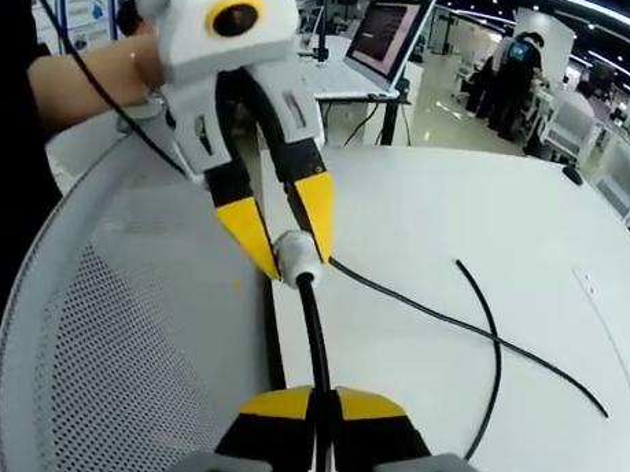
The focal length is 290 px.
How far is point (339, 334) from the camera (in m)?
0.336
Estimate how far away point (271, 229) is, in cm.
44.4
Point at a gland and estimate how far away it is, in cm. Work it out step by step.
Pixel: (297, 258)
Edge pixels: (277, 265), (317, 252)
Size in pixels = √((317 − 277)² + (265 − 252)²) = 42 px
Physical size ≈ 2.1 cm
Depth = focal length × physical size ÷ size in pixels = 290 × 2.1 ÷ 42 = 14.5 cm
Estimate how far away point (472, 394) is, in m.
0.288
